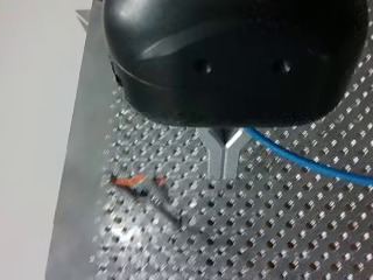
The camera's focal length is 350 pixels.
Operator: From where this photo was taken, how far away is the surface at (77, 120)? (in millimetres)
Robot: 436 mm
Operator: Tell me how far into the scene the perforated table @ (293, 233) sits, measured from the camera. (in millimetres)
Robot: 350 mm
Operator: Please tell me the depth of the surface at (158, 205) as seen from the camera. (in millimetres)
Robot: 380 mm
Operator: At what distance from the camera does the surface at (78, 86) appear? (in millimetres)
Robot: 454 mm
